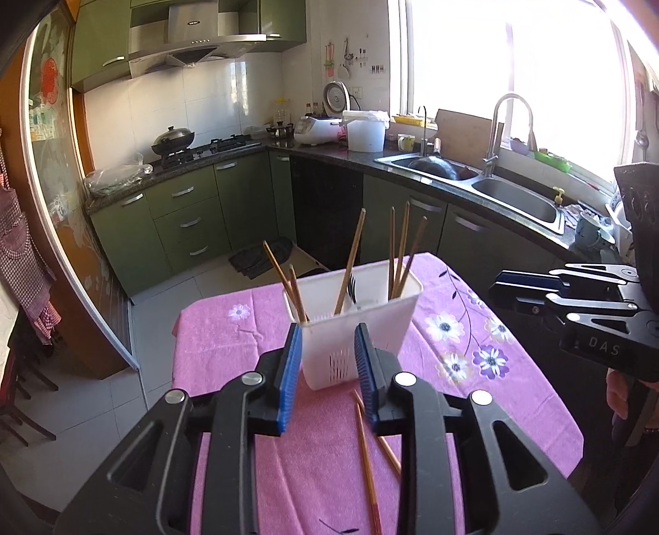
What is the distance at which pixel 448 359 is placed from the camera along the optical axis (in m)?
0.352

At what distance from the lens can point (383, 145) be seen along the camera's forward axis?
4.307ft

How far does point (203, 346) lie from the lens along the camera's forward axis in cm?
38.4

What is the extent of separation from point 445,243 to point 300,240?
109.1 centimetres

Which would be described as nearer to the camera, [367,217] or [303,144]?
[367,217]

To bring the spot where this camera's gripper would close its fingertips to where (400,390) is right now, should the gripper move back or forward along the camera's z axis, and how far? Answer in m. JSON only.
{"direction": "back", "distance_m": 0.057}

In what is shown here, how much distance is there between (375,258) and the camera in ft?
3.918

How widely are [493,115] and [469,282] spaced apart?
73.0 cm

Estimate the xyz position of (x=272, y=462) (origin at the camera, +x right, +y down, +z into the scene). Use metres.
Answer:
(-0.068, 0.238, 0.240)

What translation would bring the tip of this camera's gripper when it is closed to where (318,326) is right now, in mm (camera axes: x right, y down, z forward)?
(-8, 19, 102)

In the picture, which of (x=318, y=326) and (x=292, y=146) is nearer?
(x=318, y=326)

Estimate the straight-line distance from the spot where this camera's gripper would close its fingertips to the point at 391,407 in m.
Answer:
0.065

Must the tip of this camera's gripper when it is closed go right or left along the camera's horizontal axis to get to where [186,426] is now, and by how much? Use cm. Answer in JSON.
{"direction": "left", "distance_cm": 4.4}

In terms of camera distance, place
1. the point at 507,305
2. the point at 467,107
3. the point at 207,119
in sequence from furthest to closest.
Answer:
the point at 207,119
the point at 467,107
the point at 507,305

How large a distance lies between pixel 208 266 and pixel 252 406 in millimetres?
1917

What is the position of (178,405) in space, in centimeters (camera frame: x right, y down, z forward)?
(-4.7, 4.3, 6.2)

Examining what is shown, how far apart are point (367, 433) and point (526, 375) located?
28.8cm

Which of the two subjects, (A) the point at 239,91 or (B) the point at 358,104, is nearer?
(B) the point at 358,104

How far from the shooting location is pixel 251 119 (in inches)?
72.15

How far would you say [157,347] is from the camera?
117.2 cm

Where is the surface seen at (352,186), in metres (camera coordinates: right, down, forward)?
(0.115, -0.375, 1.093)

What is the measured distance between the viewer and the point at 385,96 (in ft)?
4.203

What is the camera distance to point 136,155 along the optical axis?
1.272 m

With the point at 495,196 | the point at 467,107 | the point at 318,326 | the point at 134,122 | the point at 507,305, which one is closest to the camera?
the point at 507,305

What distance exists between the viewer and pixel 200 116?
1555 millimetres

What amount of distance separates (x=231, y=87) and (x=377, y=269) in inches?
84.05

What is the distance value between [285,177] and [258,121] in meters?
0.846
